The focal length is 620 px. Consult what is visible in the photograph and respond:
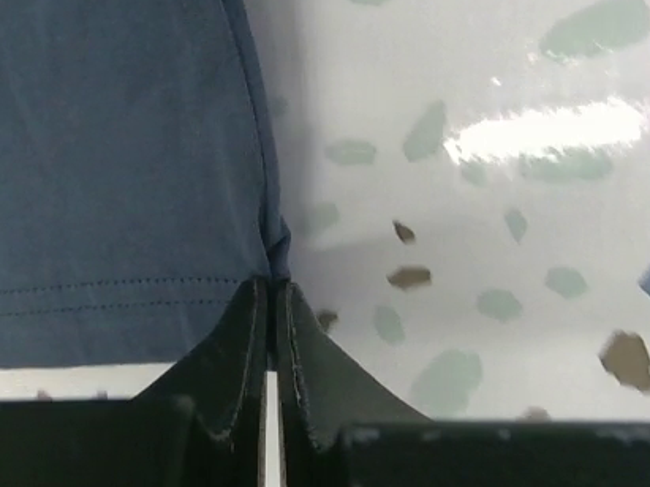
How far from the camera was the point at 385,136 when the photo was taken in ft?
0.46

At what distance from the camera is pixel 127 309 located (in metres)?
0.16

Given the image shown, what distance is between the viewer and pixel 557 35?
13.0cm

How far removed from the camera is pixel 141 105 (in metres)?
0.14

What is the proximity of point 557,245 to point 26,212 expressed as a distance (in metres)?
0.13

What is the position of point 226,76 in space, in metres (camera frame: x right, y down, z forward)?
(-0.021, -0.036, 0.132)

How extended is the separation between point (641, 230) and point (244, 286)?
0.09 m

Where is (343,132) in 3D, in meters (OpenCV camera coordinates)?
(0.004, -0.025, 0.141)

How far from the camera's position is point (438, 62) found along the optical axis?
0.439ft

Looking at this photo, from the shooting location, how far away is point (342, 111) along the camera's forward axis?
0.14 meters

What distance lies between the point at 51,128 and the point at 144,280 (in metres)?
0.04

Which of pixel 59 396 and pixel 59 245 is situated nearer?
pixel 59 245

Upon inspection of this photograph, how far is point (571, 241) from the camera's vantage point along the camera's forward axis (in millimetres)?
148

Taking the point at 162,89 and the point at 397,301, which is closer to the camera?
the point at 162,89

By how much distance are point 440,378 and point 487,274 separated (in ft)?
0.11

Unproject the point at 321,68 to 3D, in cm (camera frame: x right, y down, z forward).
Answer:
(-0.1, -3.8, 13.6)

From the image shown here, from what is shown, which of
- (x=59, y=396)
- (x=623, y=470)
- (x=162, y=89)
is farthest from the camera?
(x=59, y=396)

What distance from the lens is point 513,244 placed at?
0.15 m

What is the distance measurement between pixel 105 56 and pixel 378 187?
6.8 centimetres

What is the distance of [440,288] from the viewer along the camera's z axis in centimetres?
15.6

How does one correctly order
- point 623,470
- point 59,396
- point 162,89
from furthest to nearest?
point 59,396 > point 162,89 > point 623,470

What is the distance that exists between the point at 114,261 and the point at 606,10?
0.405 ft

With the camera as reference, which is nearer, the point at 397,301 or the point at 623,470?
the point at 623,470
